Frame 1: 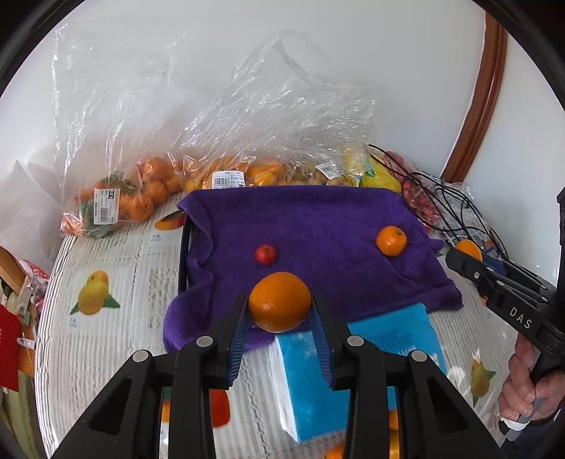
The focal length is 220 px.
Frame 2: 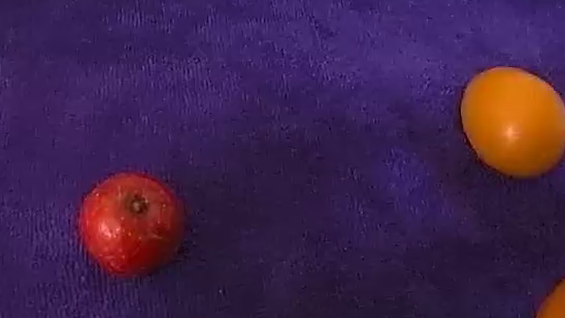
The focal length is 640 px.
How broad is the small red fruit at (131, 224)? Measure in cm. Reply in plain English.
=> A gripper closing on the small red fruit at (131, 224) needs an opening of about 2.4 cm.
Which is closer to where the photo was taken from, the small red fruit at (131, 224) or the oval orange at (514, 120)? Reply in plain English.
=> Looking at the small red fruit at (131, 224) and the oval orange at (514, 120), what sits nearer the lens is the small red fruit.
